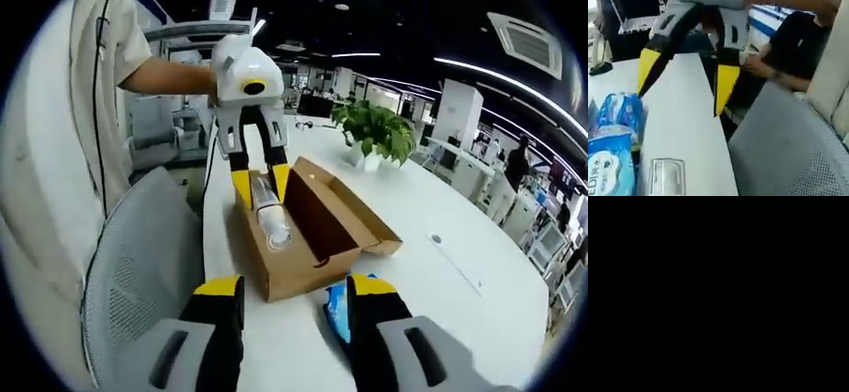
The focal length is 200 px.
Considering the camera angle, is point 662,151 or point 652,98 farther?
point 652,98

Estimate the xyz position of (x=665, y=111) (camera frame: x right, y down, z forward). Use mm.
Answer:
(-129, 33, 468)

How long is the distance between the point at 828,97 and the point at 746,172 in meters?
0.20

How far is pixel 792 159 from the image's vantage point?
273mm

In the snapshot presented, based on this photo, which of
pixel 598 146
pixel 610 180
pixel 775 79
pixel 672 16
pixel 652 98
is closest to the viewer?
pixel 672 16

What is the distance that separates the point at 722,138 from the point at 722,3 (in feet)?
0.92

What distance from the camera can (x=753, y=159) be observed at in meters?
0.34

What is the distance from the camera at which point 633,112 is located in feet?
1.27

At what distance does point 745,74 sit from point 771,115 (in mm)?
730

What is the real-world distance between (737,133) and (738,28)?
240mm

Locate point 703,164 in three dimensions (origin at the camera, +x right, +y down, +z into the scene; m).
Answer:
(-0.026, 0.123, 0.345)

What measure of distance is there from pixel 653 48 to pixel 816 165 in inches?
9.68

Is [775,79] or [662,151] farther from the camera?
[775,79]

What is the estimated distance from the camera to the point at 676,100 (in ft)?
1.67

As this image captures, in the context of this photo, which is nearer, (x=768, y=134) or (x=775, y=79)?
(x=768, y=134)

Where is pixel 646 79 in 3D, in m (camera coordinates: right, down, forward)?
(-0.068, -0.020, 0.179)

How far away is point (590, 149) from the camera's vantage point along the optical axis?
30.5 centimetres

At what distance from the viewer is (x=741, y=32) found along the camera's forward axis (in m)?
0.20

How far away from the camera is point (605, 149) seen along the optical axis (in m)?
0.31

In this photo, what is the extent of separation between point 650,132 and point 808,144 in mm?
317

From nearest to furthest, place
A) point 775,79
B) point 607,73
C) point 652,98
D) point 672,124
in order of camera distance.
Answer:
1. point 672,124
2. point 652,98
3. point 607,73
4. point 775,79

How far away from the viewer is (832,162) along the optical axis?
220 mm

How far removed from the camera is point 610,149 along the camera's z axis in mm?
306
